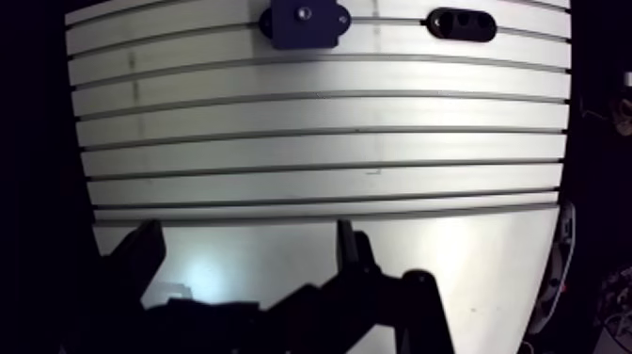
Please determine whether the spot at (535, 77) is closer to the camera than the spot at (543, 254).
(A) Yes
(B) No
(A) Yes
What is the Euclidean distance between the spot at (543, 254) and the spot at (514, 324)?
(A) 7.5 cm
(B) 71.5 cm
(C) 33.8 cm
(D) 16.0 cm
(D) 16.0 cm
camera to the spot at (127, 137) distance pls
(A) 48.9 cm
(B) 75.5 cm
(C) 31.7 cm
(A) 48.9 cm
Estimate the true distance between the spot at (365, 186) and the spot at (513, 216).
(A) 25.5 cm
(B) 17.8 cm
(A) 25.5 cm
Quick one: the spot at (514, 324) or the spot at (525, 68), which is farther out from the camera?
(A) the spot at (514, 324)
(B) the spot at (525, 68)
(A) the spot at (514, 324)
What's the camera depth reading for the spot at (365, 186)?
(A) 51.4 cm
(B) 207.9 cm
(C) 25.6 cm
(D) 103.4 cm
(A) 51.4 cm
Say how far the spot at (535, 77) is from the spot at (525, 68).
(A) 2.3 cm
(B) 1.2 cm
(A) 2.3 cm
how far away is the spot at (513, 216) from the camera in this shot
(A) 51.7 cm
(B) 102.5 cm
(C) 26.1 cm
(A) 51.7 cm
